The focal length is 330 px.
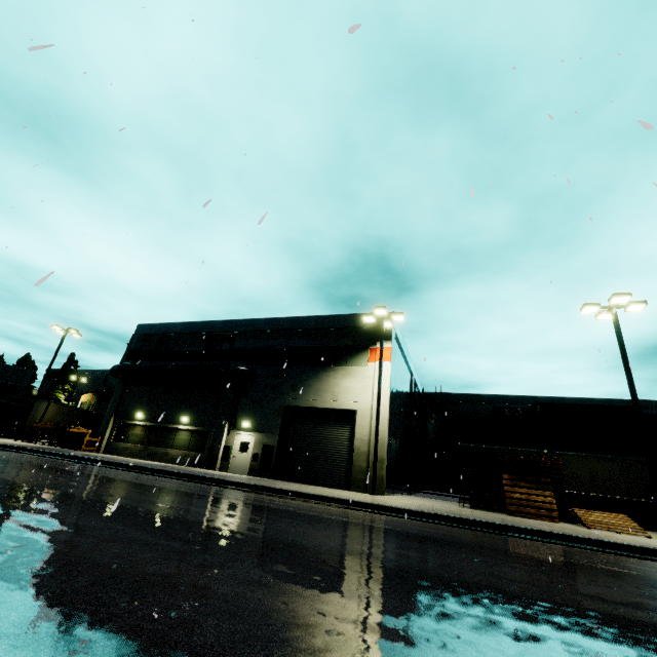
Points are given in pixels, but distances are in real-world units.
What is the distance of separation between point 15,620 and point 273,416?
19.8 metres

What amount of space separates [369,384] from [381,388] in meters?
0.91

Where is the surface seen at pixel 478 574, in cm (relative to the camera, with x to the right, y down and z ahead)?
(241, 394, 527)

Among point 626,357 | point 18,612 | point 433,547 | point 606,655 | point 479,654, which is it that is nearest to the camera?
point 18,612

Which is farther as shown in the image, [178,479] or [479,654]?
[178,479]

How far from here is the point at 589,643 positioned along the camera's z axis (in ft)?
10.6

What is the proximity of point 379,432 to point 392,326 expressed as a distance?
21.9 feet

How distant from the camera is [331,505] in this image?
1201 centimetres

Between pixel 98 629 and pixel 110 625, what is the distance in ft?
0.30

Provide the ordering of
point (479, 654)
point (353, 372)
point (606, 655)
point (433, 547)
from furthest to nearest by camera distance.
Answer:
1. point (353, 372)
2. point (433, 547)
3. point (606, 655)
4. point (479, 654)

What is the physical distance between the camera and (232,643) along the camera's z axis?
8.05ft

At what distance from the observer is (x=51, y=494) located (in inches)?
294

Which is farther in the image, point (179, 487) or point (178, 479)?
point (178, 479)

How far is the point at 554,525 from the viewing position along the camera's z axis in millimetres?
12766

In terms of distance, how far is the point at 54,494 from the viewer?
296 inches

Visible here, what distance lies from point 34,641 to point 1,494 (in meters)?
6.74

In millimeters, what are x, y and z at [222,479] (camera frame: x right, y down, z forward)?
(-4617, 6579, 14273)

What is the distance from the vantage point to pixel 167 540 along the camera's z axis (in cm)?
494

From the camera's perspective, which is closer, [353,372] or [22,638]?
[22,638]

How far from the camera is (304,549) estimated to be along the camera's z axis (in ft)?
17.8

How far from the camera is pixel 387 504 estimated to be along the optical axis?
12.4 metres

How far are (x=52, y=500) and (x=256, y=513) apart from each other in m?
4.31

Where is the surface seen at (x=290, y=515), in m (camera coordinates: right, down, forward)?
(-1.02, 4.95, 8.69)
